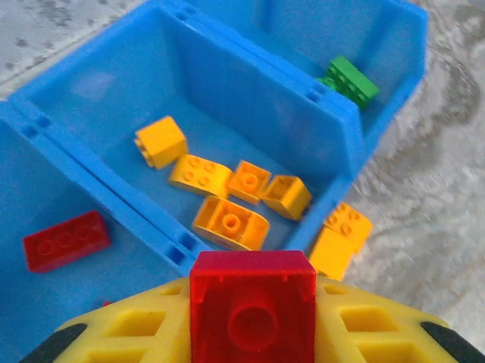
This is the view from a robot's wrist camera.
the red lego at (66, 240)/the red brick farther from lens:
The red lego.
the green lego at (348, 79)–the red lego at (66, 240) distance:
334 millimeters.
true width of the red lego at (66, 240):
36 millimeters.
